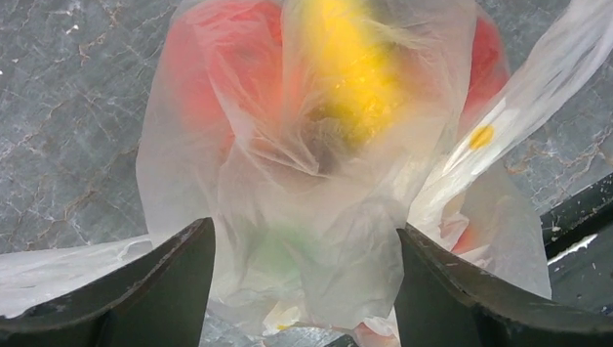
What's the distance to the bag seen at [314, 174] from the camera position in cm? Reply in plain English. 14.7cm, roughly.
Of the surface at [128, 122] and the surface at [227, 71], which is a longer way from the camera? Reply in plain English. The farther one is the surface at [128, 122].
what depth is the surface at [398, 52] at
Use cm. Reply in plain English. Its depth is about 16.1cm.
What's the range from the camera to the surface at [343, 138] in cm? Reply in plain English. The camera is 15.1cm from the surface at [343, 138].
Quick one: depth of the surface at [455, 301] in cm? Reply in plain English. Around 8.3cm.
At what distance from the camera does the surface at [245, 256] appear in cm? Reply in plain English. Estimated at 14.8cm.
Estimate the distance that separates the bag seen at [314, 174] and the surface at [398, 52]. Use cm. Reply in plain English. It comes to 5.8cm.
